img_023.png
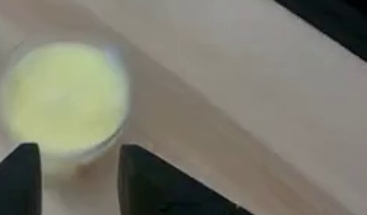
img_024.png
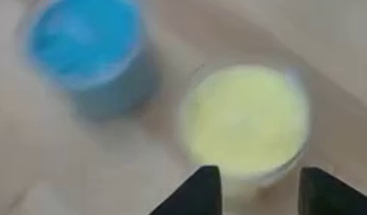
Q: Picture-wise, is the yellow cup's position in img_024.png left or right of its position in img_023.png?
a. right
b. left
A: a
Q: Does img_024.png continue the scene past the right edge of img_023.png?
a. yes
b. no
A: b
